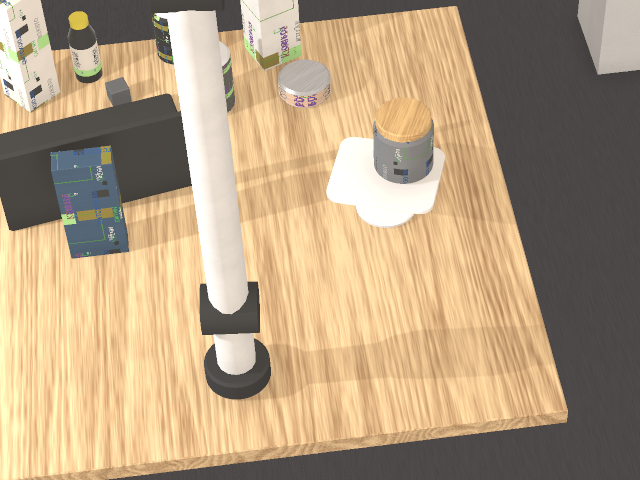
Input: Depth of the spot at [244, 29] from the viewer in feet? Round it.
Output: 9 ft
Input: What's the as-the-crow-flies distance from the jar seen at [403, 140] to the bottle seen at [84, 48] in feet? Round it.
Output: 2 ft
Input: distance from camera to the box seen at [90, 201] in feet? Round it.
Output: 8 ft
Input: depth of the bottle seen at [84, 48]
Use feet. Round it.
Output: 9 ft
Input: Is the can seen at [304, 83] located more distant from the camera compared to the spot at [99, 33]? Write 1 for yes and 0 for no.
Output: 0
